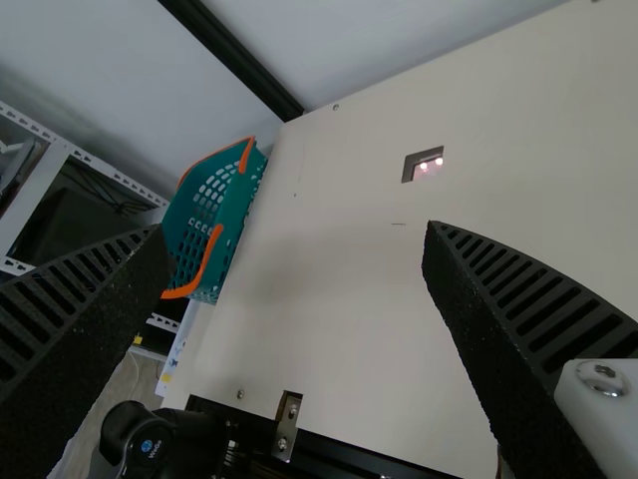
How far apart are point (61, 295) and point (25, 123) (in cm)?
127.8

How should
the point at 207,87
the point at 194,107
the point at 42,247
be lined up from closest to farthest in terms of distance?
the point at 207,87, the point at 194,107, the point at 42,247

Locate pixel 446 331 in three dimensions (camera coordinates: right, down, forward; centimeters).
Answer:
(13.8, 10.1, 42.6)

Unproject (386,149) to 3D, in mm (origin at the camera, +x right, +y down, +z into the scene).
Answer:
(106, -144, 627)

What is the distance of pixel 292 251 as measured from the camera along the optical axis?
2.160ft

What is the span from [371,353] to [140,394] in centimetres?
203.3

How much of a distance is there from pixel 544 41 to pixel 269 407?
0.620 m

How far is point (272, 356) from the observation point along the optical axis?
575 mm

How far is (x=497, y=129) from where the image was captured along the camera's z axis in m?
0.504

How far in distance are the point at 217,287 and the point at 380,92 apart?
47.5 centimetres

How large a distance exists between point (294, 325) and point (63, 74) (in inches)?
37.32

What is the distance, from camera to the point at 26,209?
1058mm

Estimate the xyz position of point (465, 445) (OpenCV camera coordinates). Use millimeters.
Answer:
(136, 193, 362)

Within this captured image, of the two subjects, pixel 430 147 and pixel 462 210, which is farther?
pixel 430 147

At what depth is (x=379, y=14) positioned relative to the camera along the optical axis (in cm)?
65.2

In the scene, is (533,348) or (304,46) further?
(304,46)

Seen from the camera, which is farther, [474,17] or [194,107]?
[194,107]

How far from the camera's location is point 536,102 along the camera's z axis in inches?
19.06

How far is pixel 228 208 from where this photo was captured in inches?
30.03

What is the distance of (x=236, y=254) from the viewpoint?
76.4 centimetres

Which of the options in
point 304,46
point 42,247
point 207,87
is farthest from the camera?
point 42,247

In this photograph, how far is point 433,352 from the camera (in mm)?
424

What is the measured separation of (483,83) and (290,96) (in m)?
0.431
